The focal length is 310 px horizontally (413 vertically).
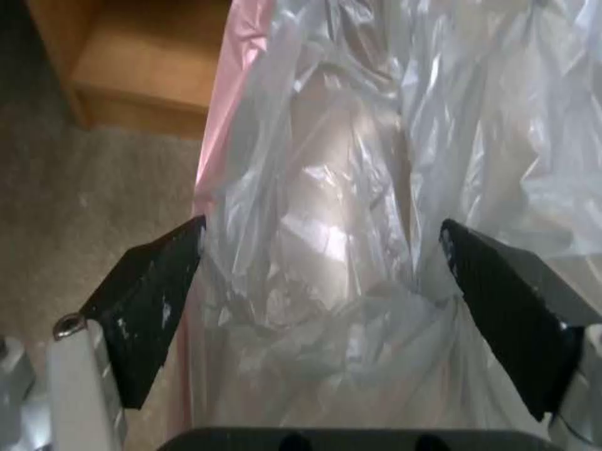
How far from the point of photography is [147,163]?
429 mm

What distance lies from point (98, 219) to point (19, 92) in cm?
19.1

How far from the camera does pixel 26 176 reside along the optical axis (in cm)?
38.6

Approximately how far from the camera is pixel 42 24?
13.09 inches

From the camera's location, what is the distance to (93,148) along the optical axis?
42.0 centimetres

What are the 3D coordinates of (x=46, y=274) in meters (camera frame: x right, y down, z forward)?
(-0.296, 0.043, 0.351)

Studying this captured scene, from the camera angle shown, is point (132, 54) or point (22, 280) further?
point (132, 54)

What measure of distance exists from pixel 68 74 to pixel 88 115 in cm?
4.8

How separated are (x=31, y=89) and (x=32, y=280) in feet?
0.722

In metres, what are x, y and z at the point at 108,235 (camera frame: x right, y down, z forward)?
(-0.244, 0.011, 0.383)

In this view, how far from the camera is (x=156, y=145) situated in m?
0.441

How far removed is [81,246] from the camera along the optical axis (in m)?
0.370

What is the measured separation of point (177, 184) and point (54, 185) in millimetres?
151

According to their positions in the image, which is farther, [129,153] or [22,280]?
[129,153]

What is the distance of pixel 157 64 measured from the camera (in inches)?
16.27

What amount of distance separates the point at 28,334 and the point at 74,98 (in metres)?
0.224

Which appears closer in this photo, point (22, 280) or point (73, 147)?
point (22, 280)

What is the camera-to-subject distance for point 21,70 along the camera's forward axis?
1.421 ft

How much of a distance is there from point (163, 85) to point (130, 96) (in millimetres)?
43

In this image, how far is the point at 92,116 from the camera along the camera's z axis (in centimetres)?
42.2

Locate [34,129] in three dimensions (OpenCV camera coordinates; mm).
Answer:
(-361, -97, 408)
